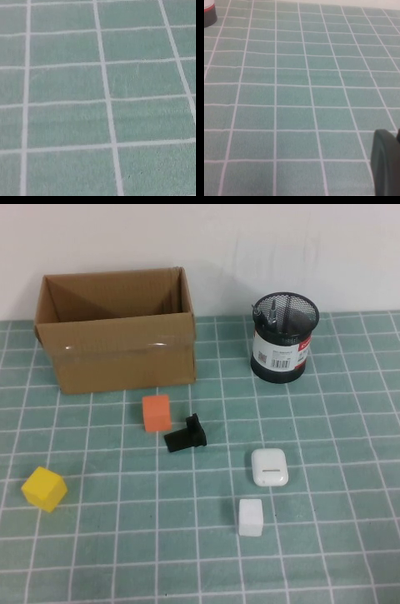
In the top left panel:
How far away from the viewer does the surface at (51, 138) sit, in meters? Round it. The surface at (51, 138) sits about 0.33 m away.
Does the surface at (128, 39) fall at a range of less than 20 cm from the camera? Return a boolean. false
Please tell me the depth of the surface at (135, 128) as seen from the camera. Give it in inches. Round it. Roughly 13 in from the viewpoint.
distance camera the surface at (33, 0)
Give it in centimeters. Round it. Around 45 cm.
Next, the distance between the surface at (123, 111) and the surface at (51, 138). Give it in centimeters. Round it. Just about 5 cm.
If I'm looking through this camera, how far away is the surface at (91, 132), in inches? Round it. Approximately 13 in.
